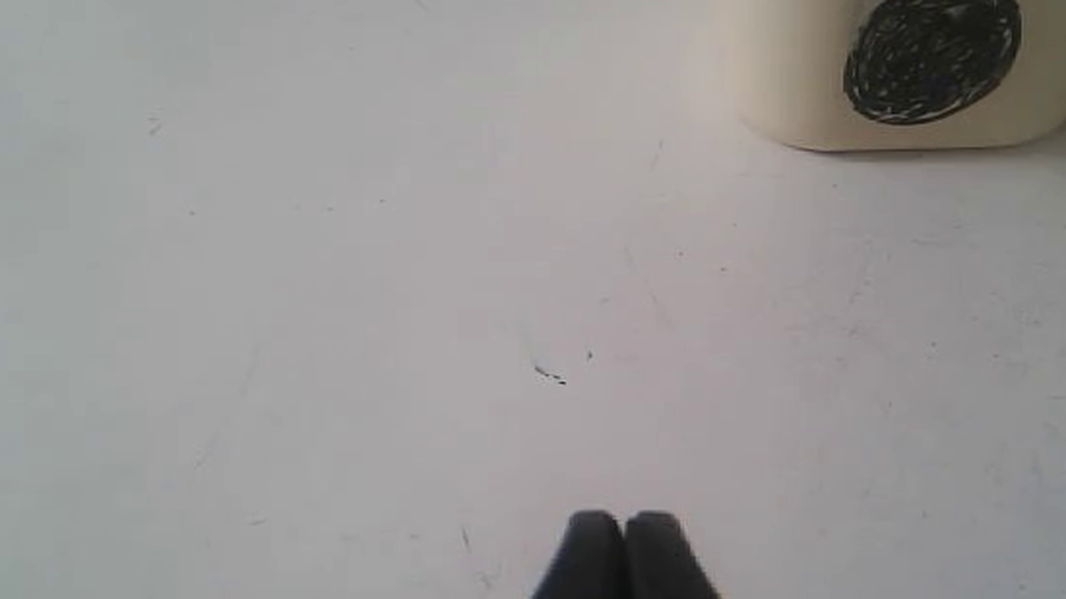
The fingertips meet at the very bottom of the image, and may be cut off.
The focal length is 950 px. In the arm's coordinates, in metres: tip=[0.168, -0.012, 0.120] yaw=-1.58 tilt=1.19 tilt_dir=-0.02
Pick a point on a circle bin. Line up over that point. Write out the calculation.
Circle bin: pixel (933, 31)
Where the gripper would land: below the picture
Offset right in the picture ≈ 0.125 m
Offset up in the picture ≈ 0.286 m
Picture right, in the arm's axes = (cos(yaw), sin(yaw)) = (cos(-1.58), sin(-1.58)) = (-0.009, -1.000)
Picture up, in the arm's axes = (-sin(yaw), cos(yaw)) = (1.000, -0.009)
Move = offset right × picture right + offset up × picture up = 0.125 × (-0.009, -1.000) + 0.286 × (1.000, -0.009) = (0.285, -0.128) m
Goal = tip + move = (0.168, -0.012) + (0.285, -0.128) = (0.453, -0.140) m
Distance to move = √(0.285² + (-0.128)²) = 0.312 m
Lined up before moving (within 0.02 m)? 0.312 ≥ 0.02, so no
